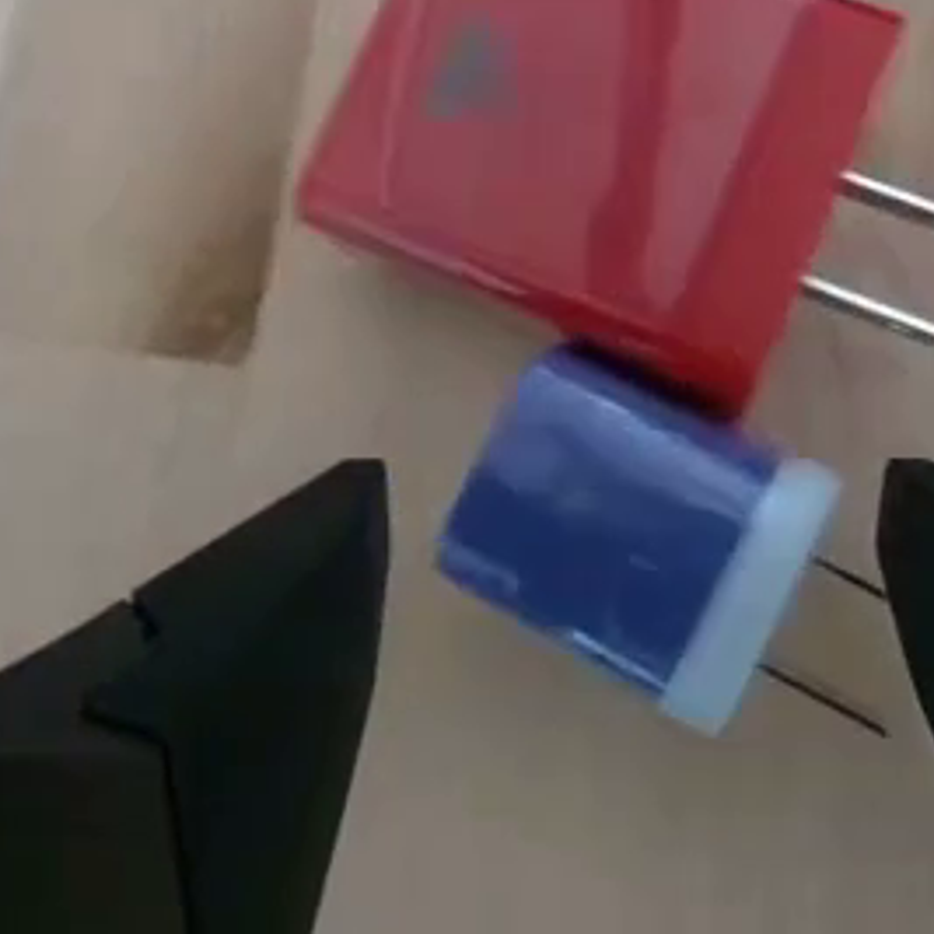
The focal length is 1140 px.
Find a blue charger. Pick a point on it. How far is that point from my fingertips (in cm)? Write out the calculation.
Where the fingertips would meet: pixel (634, 504), depth ≈ 10.9 cm
Blue charger: pixel (617, 533), depth ≈ 11.2 cm
Forward = object depth − fingertip depth = 11.2 − 10.9 = 0.3 cm
Right of the fingertips ≈ -0.1 cm
Down from the fingertips ≈ 0.4 cm
Distance = √(forward² + right² + down²) = √(0.3² + (-0.1)² + 0.4²) = 0.5 cm
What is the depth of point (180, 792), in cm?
5.9
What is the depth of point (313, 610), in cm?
8.0
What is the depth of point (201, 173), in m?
0.161
